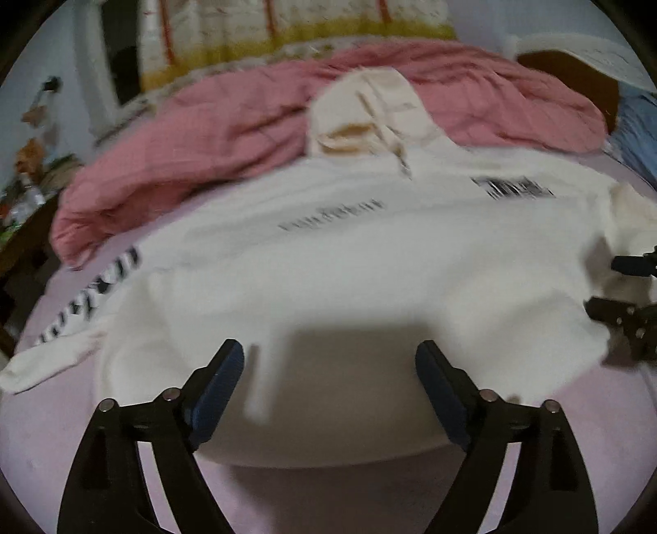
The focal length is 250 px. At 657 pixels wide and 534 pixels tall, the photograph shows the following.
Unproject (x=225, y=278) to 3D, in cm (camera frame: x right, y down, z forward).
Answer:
(-8.5, 0.4, 20.1)

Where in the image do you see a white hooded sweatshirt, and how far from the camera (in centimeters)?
(328, 255), 19.9 centimeters

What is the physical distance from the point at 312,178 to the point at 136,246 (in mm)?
271

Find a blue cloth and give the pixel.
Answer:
[637,135]

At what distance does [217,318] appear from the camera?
173 mm

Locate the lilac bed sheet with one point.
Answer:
(48,432)

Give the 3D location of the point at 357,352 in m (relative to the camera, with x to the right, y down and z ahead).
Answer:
(0.016, 0.042, 0.132)

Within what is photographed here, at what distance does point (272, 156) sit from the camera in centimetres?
40.9

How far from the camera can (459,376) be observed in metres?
0.080

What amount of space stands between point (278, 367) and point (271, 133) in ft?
1.362

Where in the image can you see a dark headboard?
[574,74]

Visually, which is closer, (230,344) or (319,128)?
(230,344)

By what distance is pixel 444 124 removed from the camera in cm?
37.0

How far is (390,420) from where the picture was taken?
0.099m

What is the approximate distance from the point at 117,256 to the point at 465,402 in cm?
48.0

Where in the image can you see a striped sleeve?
(94, 287)

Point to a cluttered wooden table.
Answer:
(25, 213)

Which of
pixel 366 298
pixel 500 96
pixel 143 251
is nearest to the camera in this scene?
pixel 366 298

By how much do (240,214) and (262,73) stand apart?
0.457 metres

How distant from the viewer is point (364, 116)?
0.381 m

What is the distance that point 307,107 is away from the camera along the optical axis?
43.5 cm

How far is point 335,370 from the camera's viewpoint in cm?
12.6
